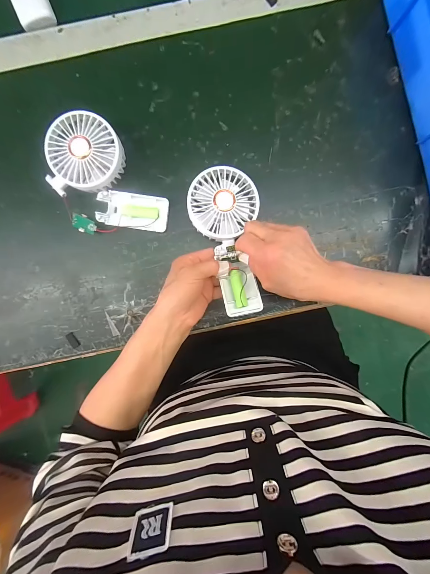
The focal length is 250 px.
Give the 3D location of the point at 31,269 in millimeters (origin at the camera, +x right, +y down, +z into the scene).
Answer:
(-256, -24, 345)

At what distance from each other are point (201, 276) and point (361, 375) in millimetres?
1165

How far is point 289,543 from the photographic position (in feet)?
0.50

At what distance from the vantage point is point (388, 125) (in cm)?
34.2

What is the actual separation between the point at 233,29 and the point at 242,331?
1.397ft

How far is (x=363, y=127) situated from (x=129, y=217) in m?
0.34

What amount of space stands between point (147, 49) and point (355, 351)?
1230 mm

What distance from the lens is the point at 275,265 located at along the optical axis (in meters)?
0.25

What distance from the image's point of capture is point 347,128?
1.117ft

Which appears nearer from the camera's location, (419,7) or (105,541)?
(105,541)

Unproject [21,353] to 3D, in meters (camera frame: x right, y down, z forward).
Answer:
(-0.279, 0.096, 0.356)

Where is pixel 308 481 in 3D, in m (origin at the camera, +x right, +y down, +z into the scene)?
(0.067, 0.139, 0.177)

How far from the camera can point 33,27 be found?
32.9cm

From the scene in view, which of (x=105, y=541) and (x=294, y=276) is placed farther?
(x=294, y=276)

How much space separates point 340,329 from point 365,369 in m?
0.20

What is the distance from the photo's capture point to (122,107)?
13.13 inches

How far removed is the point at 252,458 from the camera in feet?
0.65

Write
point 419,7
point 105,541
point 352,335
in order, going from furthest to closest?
1. point 352,335
2. point 419,7
3. point 105,541

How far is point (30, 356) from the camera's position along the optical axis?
1.165ft

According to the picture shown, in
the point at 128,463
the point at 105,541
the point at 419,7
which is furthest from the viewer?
the point at 419,7

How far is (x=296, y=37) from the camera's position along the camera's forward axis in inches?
13.08

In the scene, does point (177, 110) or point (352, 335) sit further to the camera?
point (352, 335)

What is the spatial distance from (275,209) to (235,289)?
132mm
